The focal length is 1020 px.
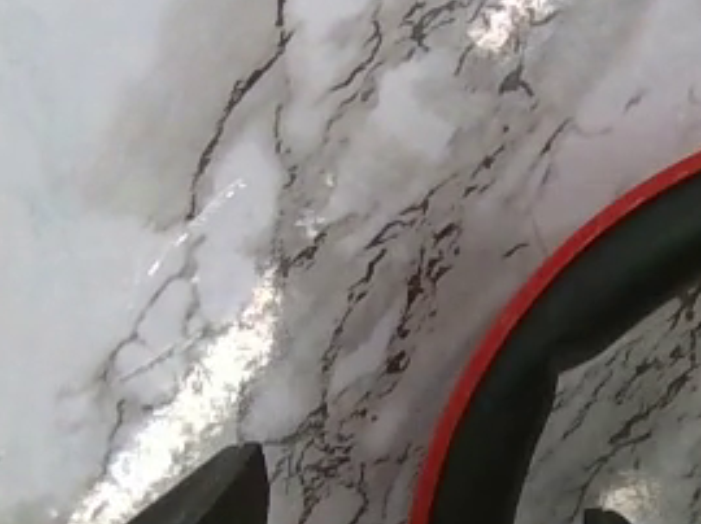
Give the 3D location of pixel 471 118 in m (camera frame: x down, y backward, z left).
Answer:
(-0.025, -0.185, -0.022)

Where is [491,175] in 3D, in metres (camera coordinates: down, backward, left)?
(-0.015, -0.185, -0.026)

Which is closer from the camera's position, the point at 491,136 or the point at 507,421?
the point at 507,421

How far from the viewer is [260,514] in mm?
174

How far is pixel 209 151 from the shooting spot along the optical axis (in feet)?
0.623

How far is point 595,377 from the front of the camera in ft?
0.611

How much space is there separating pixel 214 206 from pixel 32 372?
0.154 feet

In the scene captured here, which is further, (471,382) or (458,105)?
(458,105)

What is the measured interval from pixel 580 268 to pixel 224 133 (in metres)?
0.069

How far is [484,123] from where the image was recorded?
185mm

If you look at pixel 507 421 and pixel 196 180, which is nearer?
pixel 507 421

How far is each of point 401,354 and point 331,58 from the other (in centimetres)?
5.4

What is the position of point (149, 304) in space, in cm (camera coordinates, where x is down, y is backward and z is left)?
(0.8, -19.3, 3.7)

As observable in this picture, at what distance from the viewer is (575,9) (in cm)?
18.2

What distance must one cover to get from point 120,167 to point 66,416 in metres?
0.048

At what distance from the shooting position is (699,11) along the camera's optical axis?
0.591 ft

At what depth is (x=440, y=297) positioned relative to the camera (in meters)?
0.188

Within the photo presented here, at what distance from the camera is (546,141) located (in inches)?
7.25

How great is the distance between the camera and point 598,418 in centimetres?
18.7

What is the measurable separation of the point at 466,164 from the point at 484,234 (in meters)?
0.013

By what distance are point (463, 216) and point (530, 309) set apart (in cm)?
3.2
